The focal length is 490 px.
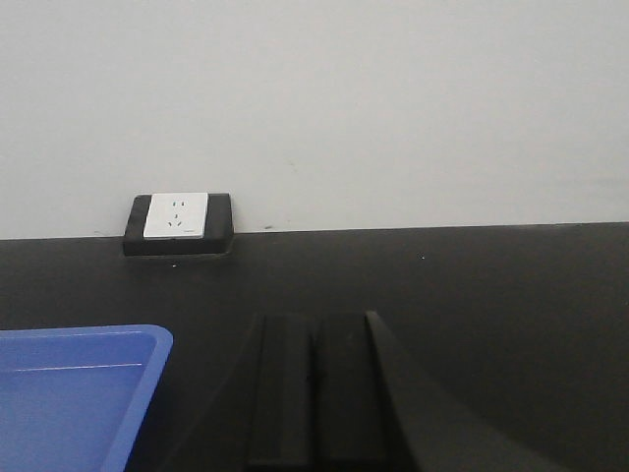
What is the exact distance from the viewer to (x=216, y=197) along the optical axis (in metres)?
0.760

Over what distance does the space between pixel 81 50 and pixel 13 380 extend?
0.486 metres

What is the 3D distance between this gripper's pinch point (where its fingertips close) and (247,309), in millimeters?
435

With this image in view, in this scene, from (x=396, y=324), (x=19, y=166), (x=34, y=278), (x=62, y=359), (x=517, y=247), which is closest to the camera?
(x=62, y=359)

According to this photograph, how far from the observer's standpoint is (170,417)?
0.380 metres

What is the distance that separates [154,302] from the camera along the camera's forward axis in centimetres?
56.3

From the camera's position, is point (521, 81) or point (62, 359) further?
point (521, 81)

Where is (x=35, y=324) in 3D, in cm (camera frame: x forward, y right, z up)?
(52.3, -29.7, -11.3)

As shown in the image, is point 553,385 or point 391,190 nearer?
point 553,385

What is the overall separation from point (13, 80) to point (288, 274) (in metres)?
0.501

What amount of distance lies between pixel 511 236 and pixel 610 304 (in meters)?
0.218

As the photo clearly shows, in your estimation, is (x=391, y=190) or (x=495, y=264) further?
(x=391, y=190)

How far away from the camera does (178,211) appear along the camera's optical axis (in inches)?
28.72

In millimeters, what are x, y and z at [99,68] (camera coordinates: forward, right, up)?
(719, -314, 222)

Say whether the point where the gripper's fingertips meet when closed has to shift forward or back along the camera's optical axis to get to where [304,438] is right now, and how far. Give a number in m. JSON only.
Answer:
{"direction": "back", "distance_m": 0.046}

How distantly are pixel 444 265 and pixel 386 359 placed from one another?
1.887 feet

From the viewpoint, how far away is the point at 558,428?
358 millimetres

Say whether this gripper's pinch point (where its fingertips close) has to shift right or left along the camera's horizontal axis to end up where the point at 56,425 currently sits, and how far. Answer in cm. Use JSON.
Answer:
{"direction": "left", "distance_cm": 19.5}

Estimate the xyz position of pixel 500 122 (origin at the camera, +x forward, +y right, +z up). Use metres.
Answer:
(0.761, 0.290, 0.151)

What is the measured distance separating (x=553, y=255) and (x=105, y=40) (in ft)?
2.298

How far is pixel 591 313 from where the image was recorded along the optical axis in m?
0.514

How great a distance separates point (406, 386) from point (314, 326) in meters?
0.030

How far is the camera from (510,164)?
2.556 ft

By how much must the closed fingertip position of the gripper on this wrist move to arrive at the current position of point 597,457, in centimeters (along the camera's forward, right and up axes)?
(21.0, 19.1, -13.1)

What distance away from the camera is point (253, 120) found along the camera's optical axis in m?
0.746

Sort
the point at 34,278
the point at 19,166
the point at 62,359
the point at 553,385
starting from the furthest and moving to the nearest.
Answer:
the point at 19,166, the point at 34,278, the point at 62,359, the point at 553,385

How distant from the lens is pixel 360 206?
0.790 meters
